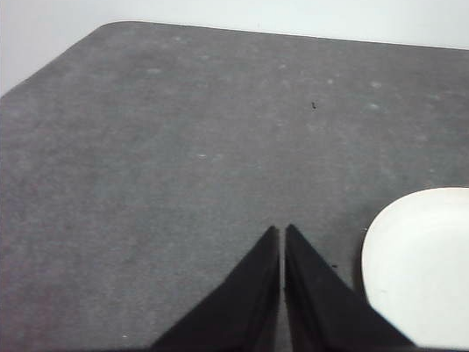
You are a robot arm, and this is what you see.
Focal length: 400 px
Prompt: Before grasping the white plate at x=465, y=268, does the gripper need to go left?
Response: No

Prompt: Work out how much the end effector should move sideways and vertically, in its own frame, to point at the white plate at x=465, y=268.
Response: 128 mm right, then 112 mm down

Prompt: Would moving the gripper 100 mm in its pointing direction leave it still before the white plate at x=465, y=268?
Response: Yes

